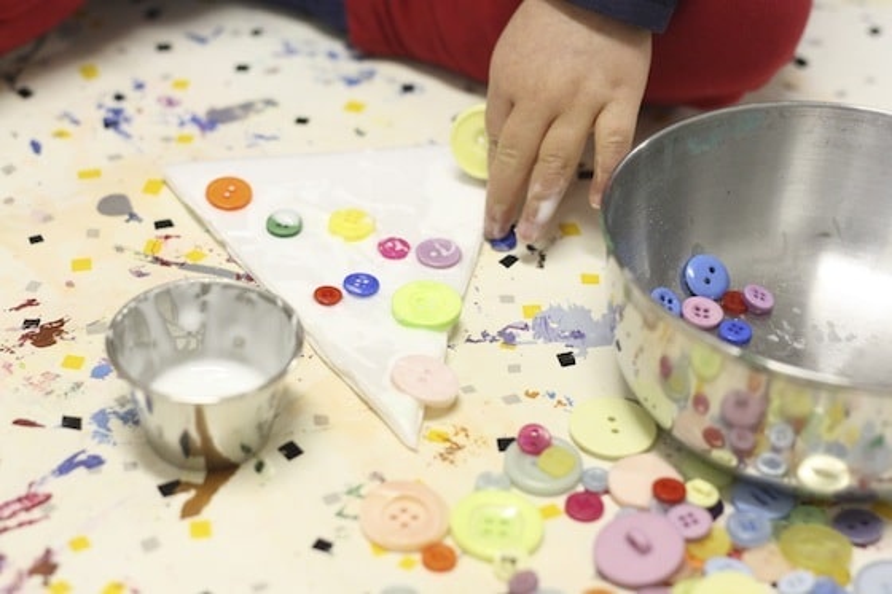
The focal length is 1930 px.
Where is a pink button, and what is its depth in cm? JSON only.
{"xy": [639, 550], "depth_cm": 56.9}
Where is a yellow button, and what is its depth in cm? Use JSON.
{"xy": [470, 142], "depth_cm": 71.1}
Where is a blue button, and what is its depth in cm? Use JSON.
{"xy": [762, 500], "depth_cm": 58.8}
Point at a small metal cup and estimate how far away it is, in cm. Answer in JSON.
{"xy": [185, 359], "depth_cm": 61.1}
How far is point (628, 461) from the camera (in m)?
0.60
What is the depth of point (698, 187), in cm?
67.1
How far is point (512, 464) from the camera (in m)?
0.60
